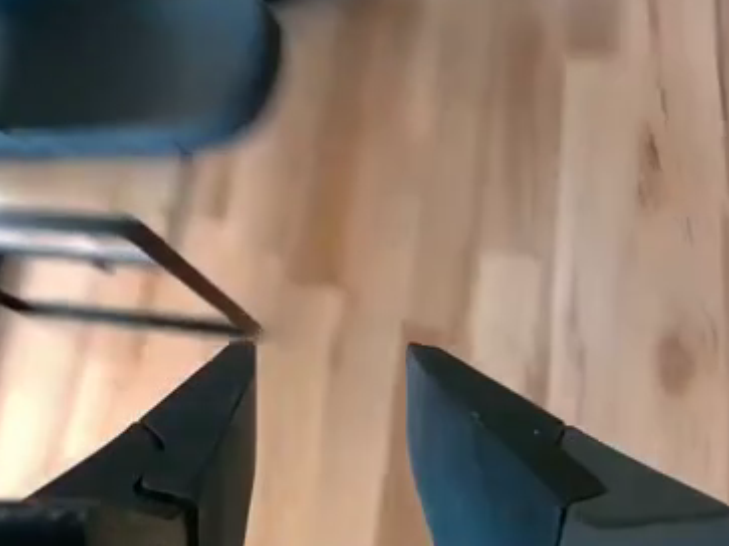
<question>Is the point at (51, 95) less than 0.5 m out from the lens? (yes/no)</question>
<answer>Yes</answer>
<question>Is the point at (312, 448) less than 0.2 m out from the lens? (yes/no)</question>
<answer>No</answer>
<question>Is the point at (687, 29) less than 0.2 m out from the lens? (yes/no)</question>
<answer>No</answer>
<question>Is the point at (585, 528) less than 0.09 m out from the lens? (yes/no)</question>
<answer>Yes</answer>
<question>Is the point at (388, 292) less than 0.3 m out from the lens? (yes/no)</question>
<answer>No</answer>
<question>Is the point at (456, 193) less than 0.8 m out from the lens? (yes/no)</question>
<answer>Yes</answer>
